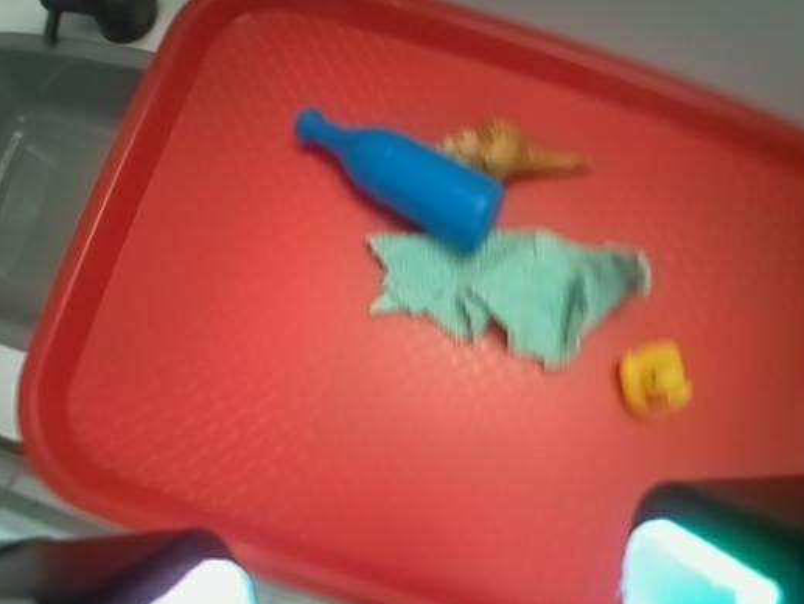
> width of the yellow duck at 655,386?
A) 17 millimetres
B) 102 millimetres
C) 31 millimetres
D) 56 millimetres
C)
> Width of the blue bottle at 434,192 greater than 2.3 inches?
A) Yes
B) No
B)
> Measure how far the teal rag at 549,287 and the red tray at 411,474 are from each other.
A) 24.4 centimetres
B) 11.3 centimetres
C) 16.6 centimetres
B)
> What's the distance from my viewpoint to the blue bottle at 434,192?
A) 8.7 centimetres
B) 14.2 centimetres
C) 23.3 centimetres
C)
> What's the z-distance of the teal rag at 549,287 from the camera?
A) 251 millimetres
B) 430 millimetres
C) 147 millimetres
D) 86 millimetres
A)
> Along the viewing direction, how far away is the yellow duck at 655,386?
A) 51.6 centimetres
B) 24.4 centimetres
B)
